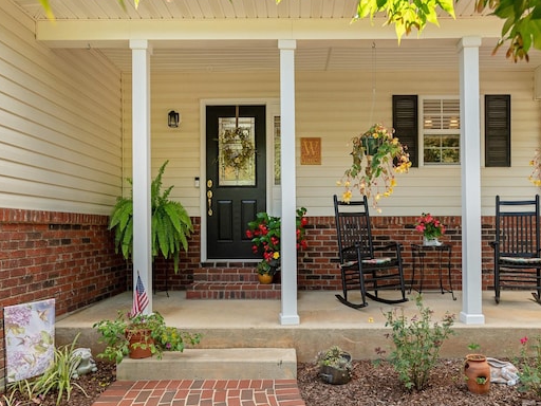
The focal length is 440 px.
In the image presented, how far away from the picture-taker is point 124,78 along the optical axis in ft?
17.6

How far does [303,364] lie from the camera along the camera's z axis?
339 cm

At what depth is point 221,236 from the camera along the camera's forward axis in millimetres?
5262

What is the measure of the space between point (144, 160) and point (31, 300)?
1363 millimetres

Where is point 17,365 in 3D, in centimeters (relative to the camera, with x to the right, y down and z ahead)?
(-174, 112, 311)

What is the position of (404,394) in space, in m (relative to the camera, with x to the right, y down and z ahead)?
(0.85, 1.22, 2.76)

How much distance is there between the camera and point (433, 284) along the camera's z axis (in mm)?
5043

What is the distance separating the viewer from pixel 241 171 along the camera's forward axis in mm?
5291

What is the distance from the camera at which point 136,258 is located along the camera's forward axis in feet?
11.8

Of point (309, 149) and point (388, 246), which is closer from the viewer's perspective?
point (388, 246)

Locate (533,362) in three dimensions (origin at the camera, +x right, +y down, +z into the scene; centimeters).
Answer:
(192, 116, 312)

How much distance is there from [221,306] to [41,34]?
9.11ft

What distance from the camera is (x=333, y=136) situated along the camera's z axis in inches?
204

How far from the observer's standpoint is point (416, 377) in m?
2.79

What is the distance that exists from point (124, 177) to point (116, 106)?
0.82 m

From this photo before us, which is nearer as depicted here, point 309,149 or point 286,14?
point 286,14

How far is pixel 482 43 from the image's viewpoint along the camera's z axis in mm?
3678

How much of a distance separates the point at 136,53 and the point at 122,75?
1.78 m

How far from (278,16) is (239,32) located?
34 centimetres

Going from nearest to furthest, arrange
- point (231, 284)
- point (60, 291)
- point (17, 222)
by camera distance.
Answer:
1. point (17, 222)
2. point (60, 291)
3. point (231, 284)

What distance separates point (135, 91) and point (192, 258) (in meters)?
2.19

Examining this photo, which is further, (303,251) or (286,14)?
(303,251)

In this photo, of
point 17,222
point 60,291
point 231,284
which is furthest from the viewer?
point 231,284
